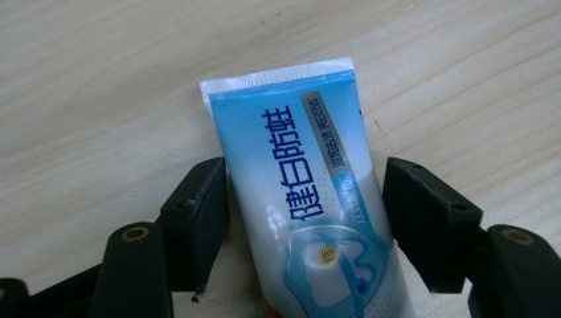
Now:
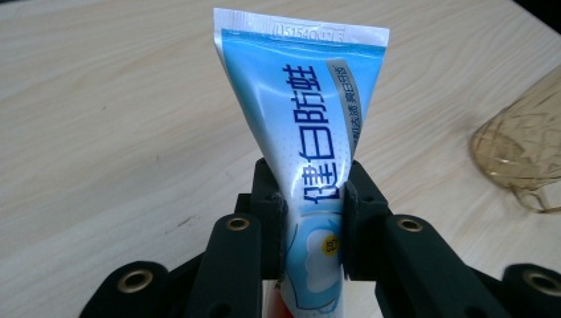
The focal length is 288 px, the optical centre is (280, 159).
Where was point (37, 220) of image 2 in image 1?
[79, 178]
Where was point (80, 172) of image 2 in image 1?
[133, 103]
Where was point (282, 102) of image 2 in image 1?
moved
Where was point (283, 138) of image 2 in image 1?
moved
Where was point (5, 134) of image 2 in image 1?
[29, 31]
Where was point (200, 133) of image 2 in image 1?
[327, 41]
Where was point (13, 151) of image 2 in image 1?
[41, 61]
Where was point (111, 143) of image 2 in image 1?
[180, 54]
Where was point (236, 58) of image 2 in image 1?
moved
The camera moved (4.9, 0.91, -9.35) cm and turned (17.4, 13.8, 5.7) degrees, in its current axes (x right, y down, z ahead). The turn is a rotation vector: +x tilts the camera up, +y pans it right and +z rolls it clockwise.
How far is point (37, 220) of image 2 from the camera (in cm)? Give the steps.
Same point in image 1: (79, 178)
Lens distortion: small
Without the rotation = (79, 178) rotated by (-17.4, -13.8, -5.7) degrees = (-68, 321)
Disparity in x = -68 - 37 = -105 px
Pixels from centre = -68 - 280 = -348 px
Depth = (focal length · move right - pixels from centre · move ahead) / disparity = (288 · 4.9 - (-348) · (-9.35)) / (-105) = (1411.2 - 3253.8) / (-105) = -1842.6 / (-105) = 17.5 cm
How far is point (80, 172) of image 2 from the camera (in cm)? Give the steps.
Same point in image 1: (133, 103)
Lens distortion: small
Without the rotation = (133, 103) rotated by (-17.4, -13.8, -5.7) degrees = (31, 211)
Disparity in x = 31 - 80 = -49 px
Pixels from centre = 31 - 280 = -249 px
Depth = (focal length · move right - pixels from centre · move ahead) / disparity = (288 · 4.9 - (-249) · (-9.35)) / (-49) = (1411.2 - 2328.15) / (-49) = -916.95 / (-49) = 18.7 cm
